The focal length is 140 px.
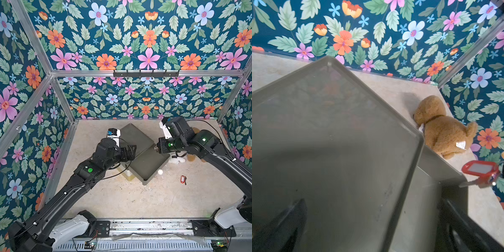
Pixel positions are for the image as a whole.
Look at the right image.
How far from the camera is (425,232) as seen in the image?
22.6cm

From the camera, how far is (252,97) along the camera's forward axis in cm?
14.0

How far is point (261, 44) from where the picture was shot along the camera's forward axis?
426 mm

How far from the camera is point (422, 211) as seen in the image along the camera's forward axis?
24.2 centimetres

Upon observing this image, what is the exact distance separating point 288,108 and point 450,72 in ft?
2.775

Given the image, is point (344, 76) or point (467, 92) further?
point (467, 92)

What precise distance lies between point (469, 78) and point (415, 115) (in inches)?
15.77

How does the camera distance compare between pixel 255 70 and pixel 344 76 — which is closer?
pixel 344 76

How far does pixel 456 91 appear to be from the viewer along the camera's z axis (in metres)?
0.782

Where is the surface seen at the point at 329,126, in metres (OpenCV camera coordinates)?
(-0.060, 0.001, 0.171)

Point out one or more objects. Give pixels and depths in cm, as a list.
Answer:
- brown plush dog (444, 131): 47.2 cm

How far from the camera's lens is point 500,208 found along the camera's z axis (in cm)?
57.2

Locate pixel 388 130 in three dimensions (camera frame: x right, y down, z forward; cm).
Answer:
(1.5, 0.7, 21.1)

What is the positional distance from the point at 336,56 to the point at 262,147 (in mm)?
487

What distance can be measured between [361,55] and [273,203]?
1.810ft

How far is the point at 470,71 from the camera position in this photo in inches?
28.53

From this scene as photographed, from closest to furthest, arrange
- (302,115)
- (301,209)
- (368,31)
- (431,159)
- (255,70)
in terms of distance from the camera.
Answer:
(301,209)
(302,115)
(431,159)
(255,70)
(368,31)

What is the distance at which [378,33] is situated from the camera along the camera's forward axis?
50.9cm
